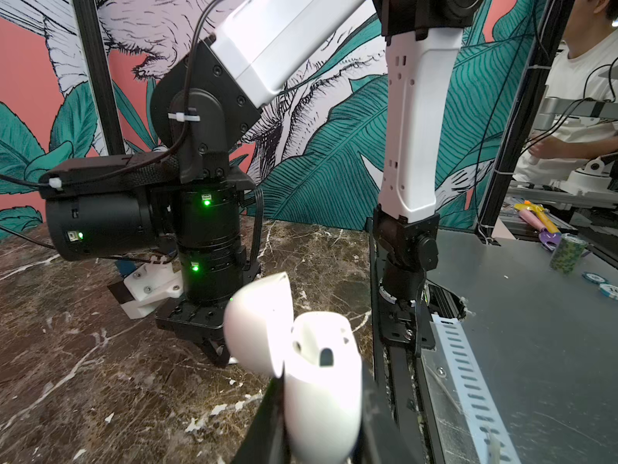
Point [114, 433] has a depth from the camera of 25.2 centimeters.
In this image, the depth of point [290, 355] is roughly 7.1 centimeters.
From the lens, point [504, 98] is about 54.7 centimeters away.
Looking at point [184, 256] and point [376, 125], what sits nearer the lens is point [184, 256].
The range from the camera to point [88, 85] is 67.7 centimeters.
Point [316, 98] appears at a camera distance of 61.6 centimeters.
